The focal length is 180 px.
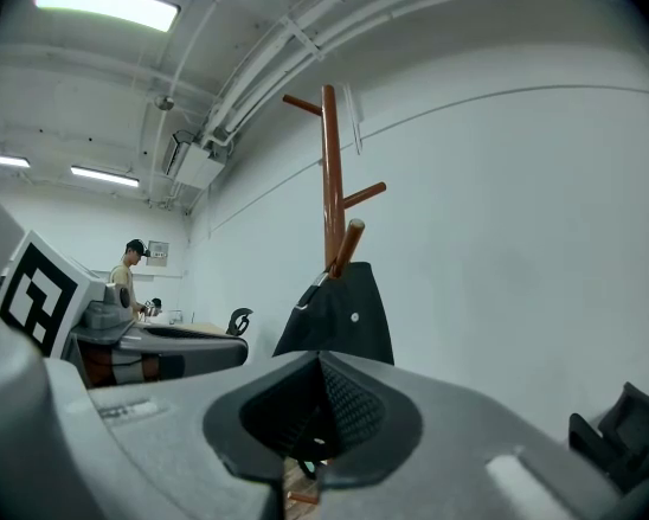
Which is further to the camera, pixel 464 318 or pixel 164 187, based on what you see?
pixel 164 187

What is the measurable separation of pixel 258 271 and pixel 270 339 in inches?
22.51

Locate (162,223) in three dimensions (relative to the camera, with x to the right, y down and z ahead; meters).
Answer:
(-3.656, -0.840, 3.173)

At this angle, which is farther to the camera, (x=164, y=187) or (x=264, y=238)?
(x=164, y=187)

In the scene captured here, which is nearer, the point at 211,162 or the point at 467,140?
the point at 467,140

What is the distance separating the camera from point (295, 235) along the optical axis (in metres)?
1.241

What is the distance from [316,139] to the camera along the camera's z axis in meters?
1.229

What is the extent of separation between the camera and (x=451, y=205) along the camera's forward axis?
0.652m

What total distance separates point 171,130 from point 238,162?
1.041 metres

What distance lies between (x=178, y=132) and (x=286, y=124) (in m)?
1.354

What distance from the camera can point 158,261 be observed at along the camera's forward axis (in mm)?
3088

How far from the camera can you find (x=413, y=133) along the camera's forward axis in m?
0.771

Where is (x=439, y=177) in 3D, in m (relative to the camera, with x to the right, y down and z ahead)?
(0.521, -0.372, 0.689)

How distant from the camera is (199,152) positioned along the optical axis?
168.2 centimetres

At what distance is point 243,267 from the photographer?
166.5cm

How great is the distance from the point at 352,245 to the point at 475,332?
706mm

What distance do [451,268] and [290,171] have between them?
51.85 inches

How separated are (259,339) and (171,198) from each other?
11.863 ft

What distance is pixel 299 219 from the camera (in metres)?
1.234

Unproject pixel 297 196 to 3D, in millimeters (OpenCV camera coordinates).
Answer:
(-195, -474, 1273)

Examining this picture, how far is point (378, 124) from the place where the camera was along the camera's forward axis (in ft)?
2.976

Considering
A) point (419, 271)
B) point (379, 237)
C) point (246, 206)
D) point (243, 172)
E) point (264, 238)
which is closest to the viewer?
point (419, 271)

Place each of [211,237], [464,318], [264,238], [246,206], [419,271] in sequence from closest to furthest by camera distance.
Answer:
1. [464,318]
2. [419,271]
3. [264,238]
4. [246,206]
5. [211,237]
